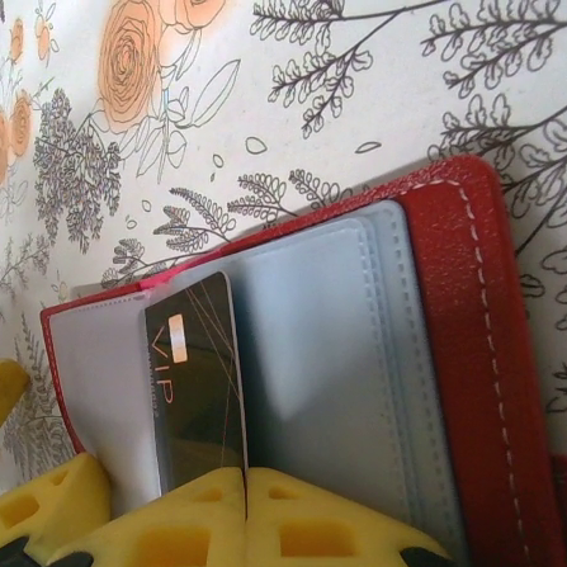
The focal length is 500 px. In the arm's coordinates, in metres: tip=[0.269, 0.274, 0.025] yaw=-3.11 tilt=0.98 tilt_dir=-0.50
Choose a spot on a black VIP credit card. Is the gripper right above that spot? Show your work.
Black VIP credit card: at (189, 326)
Spot straight below the gripper: (293, 477)
Offset right in the image ≈ -0.021 m
Offset up in the image ≈ 0.032 m
Image right, in the arm's axes = (cos(yaw), sin(yaw)) = (cos(-3.11), sin(-3.11)) = (-1.000, -0.032)
Image up, in the arm's axes = (-sin(yaw), cos(yaw)) = (0.032, -1.000)
Move = offset right · image right + offset up · image up = -0.021 · (-1.000, -0.032) + 0.032 · (0.032, -1.000) = (0.022, -0.031) m
Goal = tip + move = (0.269, 0.274) + (0.022, -0.031) = (0.291, 0.243) m
Distance to move = √(0.022² + (-0.031)²) = 0.038 m
Lined up (within 0.02 m)? 0.038 ≥ 0.02, so no
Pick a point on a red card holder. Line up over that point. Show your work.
Red card holder: at (452, 202)
Spot straight below the gripper: (293, 477)
Offset right in the image ≈ 0.037 m
Offset up in the image ≈ 0.050 m
Image right, in the arm's axes = (cos(yaw), sin(yaw)) = (cos(-3.11), sin(-3.11)) = (-1.000, -0.032)
Image up, in the arm's axes = (-sin(yaw), cos(yaw)) = (0.032, -1.000)
Move = offset right · image right + offset up · image up = 0.037 · (-1.000, -0.032) + 0.050 · (0.032, -1.000) = (-0.035, -0.051) m
Goal = tip + move = (0.269, 0.274) + (-0.035, -0.051) = (0.234, 0.223) m
Distance to move = √((-0.035)² + (-0.051)²) = 0.062 m
Already lined up (within 0.02 m)? 0.062 ≥ 0.02, so no
